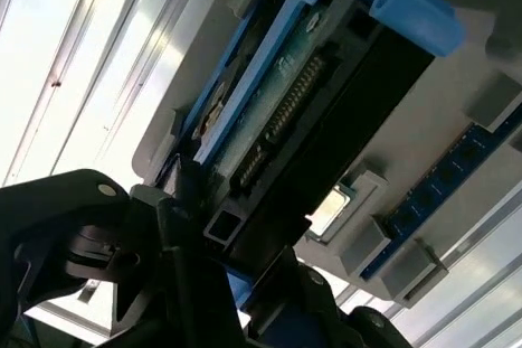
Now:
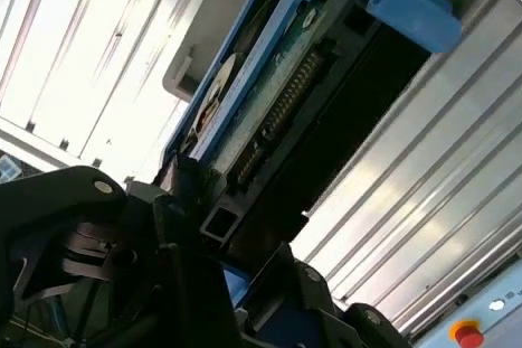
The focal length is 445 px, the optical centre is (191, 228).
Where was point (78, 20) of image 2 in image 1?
out of view
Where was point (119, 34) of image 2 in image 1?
[57, 82]
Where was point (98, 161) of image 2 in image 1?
hidden
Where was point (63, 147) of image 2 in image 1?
out of view
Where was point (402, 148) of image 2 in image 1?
[513, 257]
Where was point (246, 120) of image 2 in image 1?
moved
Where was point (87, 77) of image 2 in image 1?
[9, 151]
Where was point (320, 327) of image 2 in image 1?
on the gripper
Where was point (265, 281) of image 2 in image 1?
moved
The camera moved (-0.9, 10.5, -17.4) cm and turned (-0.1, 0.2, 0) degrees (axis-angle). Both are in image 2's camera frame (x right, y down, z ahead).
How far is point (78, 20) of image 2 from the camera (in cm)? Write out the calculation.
Same point in image 1: out of view, so can't triangulate
Depth ≈ 42.0 cm
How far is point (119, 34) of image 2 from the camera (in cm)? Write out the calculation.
Same point in image 1: (57, 82)
Lens distortion: small
Corrected for the turn = (57, 82) rotated by (0.1, -0.2, 0) degrees = (55, 81)
Parallax in x = 55 - 119 = -64 px
Pixels from centre = 55 - 191 = -136 px
Depth = (focal length * move right - pixels from centre * move ahead) / parallax = (445 * (-0.9) - (-136) * (-17.4)) / (-64) = (-400.5 - 2366.4) / (-64) = -2766.9 / (-64) = 43.2 cm
